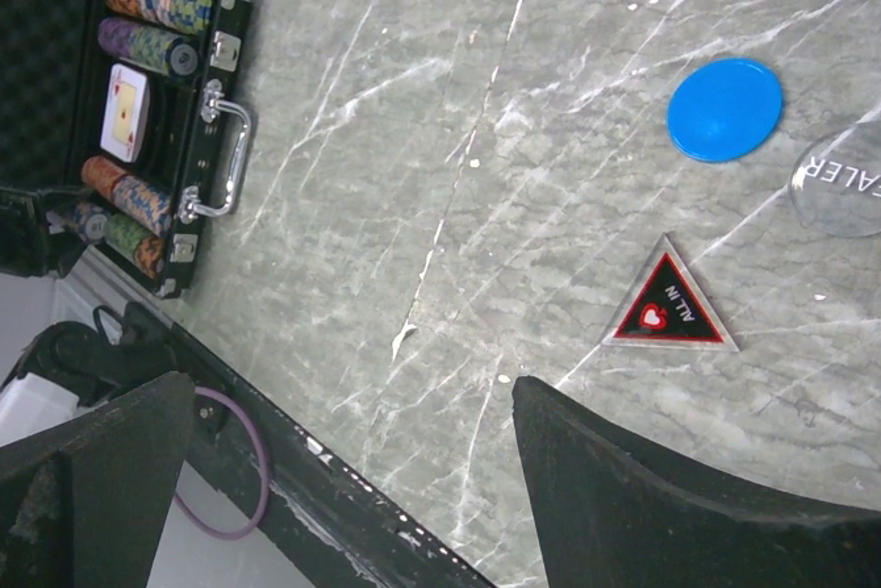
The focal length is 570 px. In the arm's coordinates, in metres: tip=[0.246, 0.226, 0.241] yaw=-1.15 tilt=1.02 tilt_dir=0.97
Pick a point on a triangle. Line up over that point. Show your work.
Triangle: at (666, 316)
Where the gripper would land: (622, 329)
Offset right in the picture ≈ 0.022 m
Offset up in the picture ≈ 0.009 m
Picture right, in the arm's axes = (cos(yaw), sin(yaw)) = (cos(-1.15), sin(-1.15)) = (0.408, -0.913)
Picture up, in the arm's axes = (-sin(yaw), cos(yaw)) = (0.913, 0.408)
Move = offset right * picture right + offset up * picture up = 0.022 * (0.408, -0.913) + 0.009 * (0.913, 0.408) = (0.017, -0.016) m
Target = tip + move = (0.246, 0.226) + (0.017, -0.016) = (0.263, 0.210) m
Distance to move = sqrt(0.017^2 + (-0.016)^2) = 0.023 m
Lined up before moving (within 0.02 m)? 0.023 >= 0.02, so no
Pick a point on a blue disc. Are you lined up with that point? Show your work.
Blue disc: at (727, 99)
Where the gripper would land: (622, 329)
Offset right in the picture ≈ 0.049 m
Offset up in the picture ≈ 0.118 m
Picture right, in the arm's axes = (cos(yaw), sin(yaw)) = (cos(-1.15), sin(-1.15)) = (0.408, -0.913)
Picture up, in the arm's axes = (-sin(yaw), cos(yaw)) = (0.913, 0.408)
Move = offset right * picture right + offset up * picture up = 0.049 * (0.408, -0.913) + 0.118 * (0.913, 0.408) = (0.128, 0.003) m
Target = tip + move = (0.246, 0.226) + (0.128, 0.003) = (0.374, 0.229) m
Distance to move = sqrt(0.128^2 + 0.003^2) = 0.128 m
Lined up (within 0.02 m)? 0.128 >= 0.02, so no
